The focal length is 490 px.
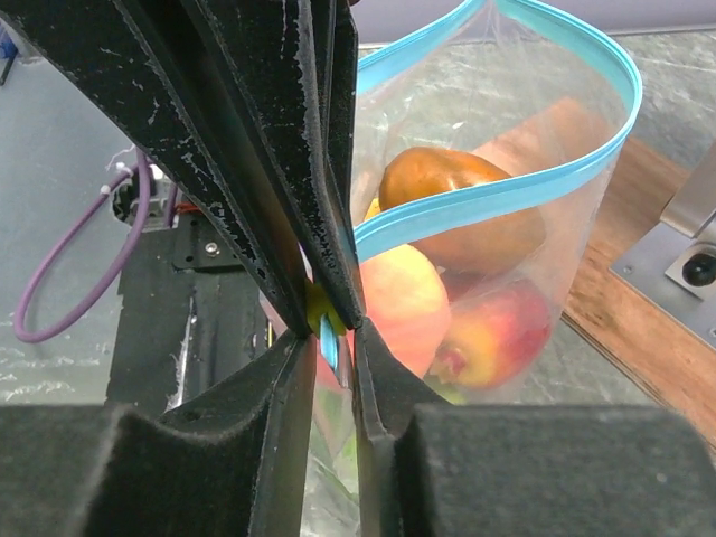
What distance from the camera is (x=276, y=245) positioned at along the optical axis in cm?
10.4

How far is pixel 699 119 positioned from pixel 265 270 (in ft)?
2.016

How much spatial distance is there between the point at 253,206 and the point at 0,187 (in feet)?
1.654

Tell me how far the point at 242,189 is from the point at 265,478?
0.052 m

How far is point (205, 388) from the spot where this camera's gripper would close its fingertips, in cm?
24.1

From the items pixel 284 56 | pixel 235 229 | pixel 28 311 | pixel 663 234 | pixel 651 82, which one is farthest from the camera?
pixel 651 82

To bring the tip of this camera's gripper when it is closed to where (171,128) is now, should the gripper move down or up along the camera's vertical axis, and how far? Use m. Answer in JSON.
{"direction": "up", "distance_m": 0.042}

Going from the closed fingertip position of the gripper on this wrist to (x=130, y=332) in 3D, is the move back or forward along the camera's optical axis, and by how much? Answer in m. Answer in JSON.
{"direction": "forward", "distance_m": 0.230}

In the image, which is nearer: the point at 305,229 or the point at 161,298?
the point at 305,229

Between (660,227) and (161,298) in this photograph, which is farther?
(660,227)

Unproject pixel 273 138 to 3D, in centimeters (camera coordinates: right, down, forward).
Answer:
(-1.5, -2.3, 8.6)

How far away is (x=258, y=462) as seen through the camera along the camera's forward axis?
0.208ft

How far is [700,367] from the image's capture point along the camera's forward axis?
0.358m

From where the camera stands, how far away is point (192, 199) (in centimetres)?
9.5

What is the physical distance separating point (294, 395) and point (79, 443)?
6.5 centimetres

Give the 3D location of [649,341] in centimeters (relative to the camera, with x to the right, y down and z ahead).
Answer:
(22.2, 5.6, 37.0)

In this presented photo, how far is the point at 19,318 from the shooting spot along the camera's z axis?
384mm

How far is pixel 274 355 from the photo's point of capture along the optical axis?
110 millimetres

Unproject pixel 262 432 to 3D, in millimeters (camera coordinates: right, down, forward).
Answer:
(-14, 23, 68)

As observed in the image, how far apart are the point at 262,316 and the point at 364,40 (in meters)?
0.449

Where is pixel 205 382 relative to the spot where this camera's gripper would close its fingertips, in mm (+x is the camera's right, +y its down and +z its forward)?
(-106, 66, 209)

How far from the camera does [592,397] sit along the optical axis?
357 millimetres

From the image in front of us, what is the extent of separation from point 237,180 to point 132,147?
472 millimetres

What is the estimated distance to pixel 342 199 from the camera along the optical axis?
0.398ft

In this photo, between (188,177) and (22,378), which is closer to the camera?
(188,177)

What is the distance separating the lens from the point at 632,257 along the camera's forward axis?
1.343ft

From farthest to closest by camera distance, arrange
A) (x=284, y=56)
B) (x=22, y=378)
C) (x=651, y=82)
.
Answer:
(x=651, y=82) > (x=22, y=378) > (x=284, y=56)
